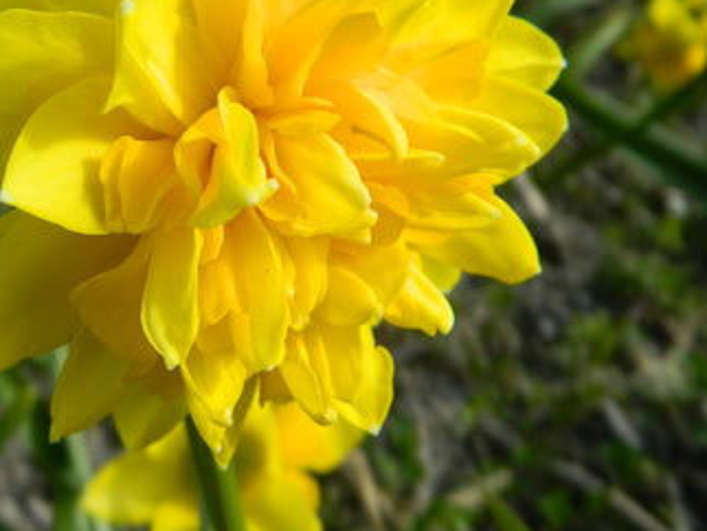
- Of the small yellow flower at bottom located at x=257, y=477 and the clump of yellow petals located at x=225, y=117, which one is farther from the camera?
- the small yellow flower at bottom
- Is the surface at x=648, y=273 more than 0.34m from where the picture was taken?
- nope
